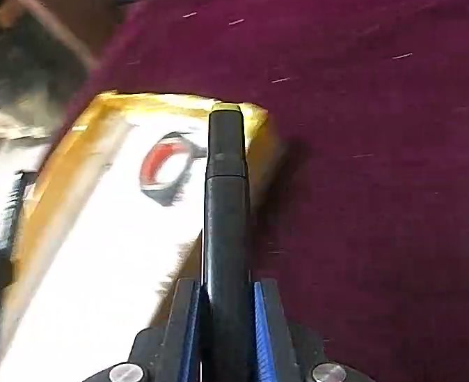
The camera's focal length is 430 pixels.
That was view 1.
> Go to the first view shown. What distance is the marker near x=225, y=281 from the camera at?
roughly 0.117 metres
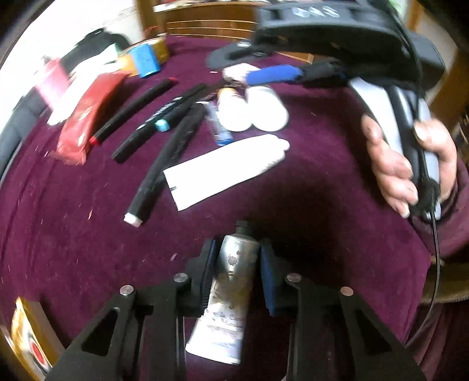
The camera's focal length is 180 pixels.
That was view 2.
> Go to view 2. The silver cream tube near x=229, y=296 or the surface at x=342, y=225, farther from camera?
the surface at x=342, y=225
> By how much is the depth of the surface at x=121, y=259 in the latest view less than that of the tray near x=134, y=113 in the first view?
0.240 metres
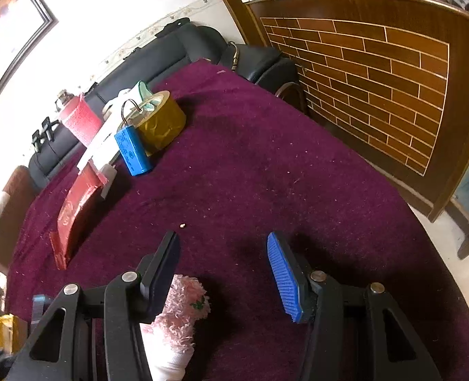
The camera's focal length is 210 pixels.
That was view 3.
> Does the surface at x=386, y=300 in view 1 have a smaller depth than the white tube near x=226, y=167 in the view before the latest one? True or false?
false
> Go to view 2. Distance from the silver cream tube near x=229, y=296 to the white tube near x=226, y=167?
roughly 0.098 metres
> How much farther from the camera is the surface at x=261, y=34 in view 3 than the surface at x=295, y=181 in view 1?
0.725 metres
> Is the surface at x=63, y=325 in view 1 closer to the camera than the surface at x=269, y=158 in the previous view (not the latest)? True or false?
false
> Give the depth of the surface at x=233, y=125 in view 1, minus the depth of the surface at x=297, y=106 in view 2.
-0.045 metres
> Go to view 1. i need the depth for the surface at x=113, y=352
roughly 0.273 metres
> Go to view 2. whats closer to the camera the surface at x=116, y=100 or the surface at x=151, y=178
the surface at x=151, y=178
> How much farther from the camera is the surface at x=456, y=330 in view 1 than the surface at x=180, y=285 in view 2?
0.101 metres
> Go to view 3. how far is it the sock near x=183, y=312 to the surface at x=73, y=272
roughly 0.225 metres
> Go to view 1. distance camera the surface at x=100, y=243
roughly 0.338 metres
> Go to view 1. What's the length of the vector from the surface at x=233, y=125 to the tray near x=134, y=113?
roughly 0.240 metres
